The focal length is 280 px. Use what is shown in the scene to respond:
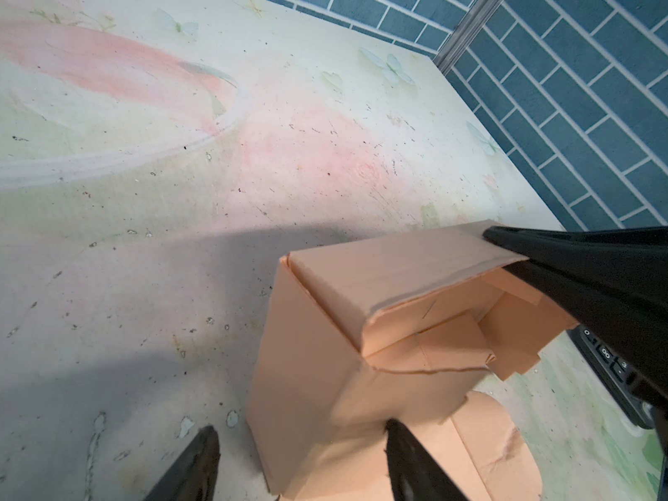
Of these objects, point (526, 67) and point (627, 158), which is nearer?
point (627, 158)

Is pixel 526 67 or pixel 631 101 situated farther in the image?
pixel 526 67

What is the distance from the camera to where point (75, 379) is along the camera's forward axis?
0.11 m

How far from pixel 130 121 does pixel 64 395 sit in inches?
6.80

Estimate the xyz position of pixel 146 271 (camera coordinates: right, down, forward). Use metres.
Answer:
(-0.109, 0.011, 0.151)

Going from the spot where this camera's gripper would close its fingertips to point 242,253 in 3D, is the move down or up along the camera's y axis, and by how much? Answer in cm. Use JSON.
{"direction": "up", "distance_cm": 5.4}

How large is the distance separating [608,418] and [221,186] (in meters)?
0.46

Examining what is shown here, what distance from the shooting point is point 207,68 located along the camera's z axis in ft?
0.88

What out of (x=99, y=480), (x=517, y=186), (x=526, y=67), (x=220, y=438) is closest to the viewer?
(x=99, y=480)

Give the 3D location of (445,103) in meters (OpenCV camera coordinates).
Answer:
(0.209, -0.261, 0.588)

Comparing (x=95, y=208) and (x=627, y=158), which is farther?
(x=627, y=158)

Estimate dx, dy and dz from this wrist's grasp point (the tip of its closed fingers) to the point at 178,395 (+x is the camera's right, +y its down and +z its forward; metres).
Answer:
(-0.068, 0.013, 0.040)

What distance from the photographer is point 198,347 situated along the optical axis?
14.7 centimetres

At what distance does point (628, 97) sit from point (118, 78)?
2.495 feet

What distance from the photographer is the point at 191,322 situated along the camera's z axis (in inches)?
5.95

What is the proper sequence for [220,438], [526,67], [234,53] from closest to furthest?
[220,438] < [234,53] < [526,67]

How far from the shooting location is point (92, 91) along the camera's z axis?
0.621 ft

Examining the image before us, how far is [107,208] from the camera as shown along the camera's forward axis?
15.6 cm

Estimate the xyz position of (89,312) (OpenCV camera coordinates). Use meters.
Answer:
(-0.124, 0.029, 0.127)

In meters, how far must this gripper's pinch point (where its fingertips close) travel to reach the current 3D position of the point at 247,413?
0.06

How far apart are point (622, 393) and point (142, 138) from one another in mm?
557

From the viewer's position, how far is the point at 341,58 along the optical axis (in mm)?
446

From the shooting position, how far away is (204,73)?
262 mm

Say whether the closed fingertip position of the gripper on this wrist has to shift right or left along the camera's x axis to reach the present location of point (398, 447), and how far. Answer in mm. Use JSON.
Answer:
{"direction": "right", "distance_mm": 29}

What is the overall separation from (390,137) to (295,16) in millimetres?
229

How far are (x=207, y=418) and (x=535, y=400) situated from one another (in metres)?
0.30

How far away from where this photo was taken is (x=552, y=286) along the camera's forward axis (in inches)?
4.70
